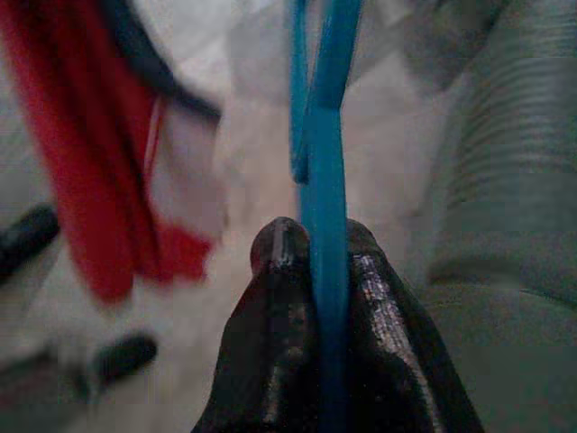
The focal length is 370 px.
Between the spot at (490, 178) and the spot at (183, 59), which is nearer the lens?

The spot at (490, 178)

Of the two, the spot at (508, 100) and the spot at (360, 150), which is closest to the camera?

The spot at (508, 100)

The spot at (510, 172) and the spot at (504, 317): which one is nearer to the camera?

The spot at (504, 317)

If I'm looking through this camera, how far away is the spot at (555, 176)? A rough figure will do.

Around 396 mm

